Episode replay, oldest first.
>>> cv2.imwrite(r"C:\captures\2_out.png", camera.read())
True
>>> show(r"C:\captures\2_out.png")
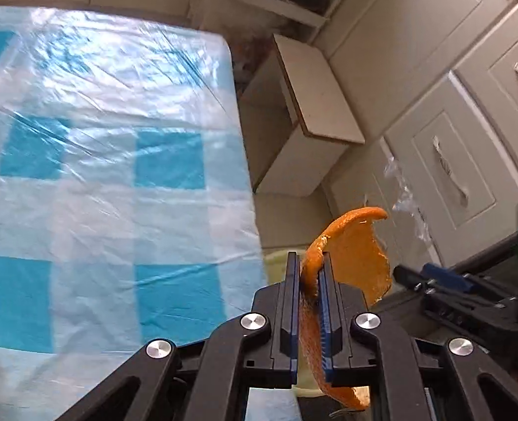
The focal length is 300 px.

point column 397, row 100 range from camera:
586 mm
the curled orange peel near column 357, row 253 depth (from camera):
127 mm
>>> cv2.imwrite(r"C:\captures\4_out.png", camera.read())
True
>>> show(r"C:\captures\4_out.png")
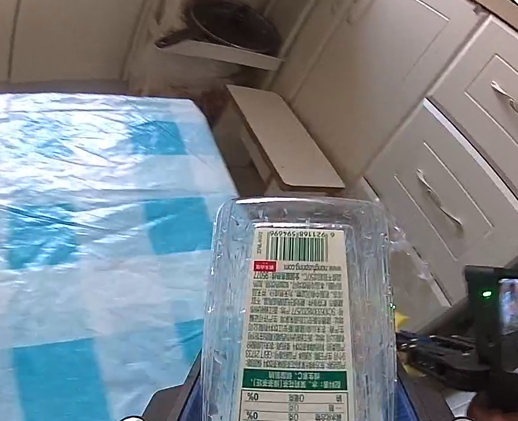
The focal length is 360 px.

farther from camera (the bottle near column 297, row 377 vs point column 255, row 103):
point column 255, row 103
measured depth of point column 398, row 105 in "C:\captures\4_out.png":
671 mm
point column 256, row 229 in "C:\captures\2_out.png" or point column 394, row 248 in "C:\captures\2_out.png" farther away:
point column 394, row 248 in "C:\captures\2_out.png"
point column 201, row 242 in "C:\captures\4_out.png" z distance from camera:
280 mm
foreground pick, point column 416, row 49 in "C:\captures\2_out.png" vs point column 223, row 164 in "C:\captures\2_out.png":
point column 223, row 164 in "C:\captures\2_out.png"
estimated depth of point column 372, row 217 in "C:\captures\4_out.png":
117 mm
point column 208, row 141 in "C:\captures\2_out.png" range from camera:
245 mm
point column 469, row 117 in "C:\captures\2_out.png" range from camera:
432 mm
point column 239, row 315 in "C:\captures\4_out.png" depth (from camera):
101 mm
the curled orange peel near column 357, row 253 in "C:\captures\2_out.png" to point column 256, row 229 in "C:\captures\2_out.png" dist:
106 mm
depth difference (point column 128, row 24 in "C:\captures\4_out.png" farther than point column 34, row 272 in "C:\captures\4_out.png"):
694 mm
